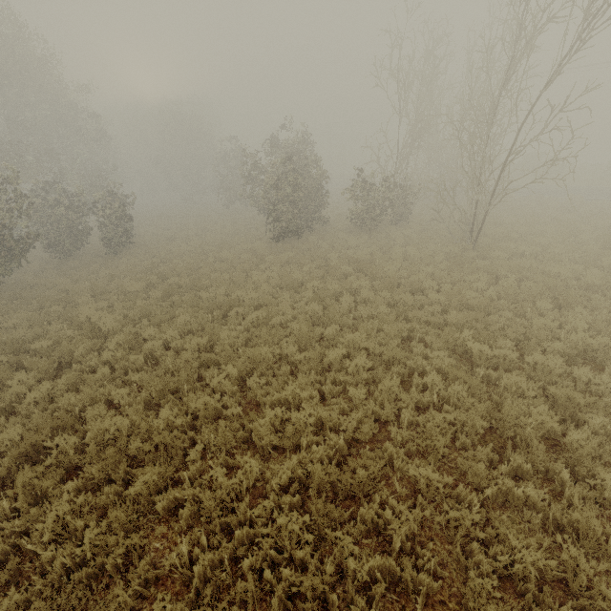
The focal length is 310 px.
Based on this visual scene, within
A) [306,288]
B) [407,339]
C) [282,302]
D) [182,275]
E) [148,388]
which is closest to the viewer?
[148,388]

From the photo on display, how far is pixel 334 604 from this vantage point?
11.6ft

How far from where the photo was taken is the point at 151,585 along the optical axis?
4008 mm

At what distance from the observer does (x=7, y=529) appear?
4.64 meters

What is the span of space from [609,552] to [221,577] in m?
4.62

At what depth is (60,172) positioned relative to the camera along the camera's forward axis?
79.3 ft

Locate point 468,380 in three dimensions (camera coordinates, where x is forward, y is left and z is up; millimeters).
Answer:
(6180, -3293, -1516)

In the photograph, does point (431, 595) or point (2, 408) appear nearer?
point (431, 595)

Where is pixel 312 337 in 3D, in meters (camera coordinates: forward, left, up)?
(8.92, -0.21, -0.93)

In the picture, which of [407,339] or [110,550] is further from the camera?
[407,339]

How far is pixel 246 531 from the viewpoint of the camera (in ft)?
14.0

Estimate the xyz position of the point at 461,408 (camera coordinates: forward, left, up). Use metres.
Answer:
(5.85, -2.99, -1.96)

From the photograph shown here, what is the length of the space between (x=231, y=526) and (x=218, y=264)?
12.7m

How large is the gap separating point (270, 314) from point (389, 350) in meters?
4.09

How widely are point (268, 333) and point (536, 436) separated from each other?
6152mm

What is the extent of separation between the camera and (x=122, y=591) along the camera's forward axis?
142 inches

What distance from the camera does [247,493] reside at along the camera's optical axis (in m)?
4.64

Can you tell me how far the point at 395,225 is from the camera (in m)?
20.8

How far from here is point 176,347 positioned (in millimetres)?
9094

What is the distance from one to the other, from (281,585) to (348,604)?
34.0 inches

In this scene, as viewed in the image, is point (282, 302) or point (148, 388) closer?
point (148, 388)

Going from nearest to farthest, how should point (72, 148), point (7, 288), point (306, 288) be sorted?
1. point (306, 288)
2. point (7, 288)
3. point (72, 148)

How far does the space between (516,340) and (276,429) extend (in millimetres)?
6646
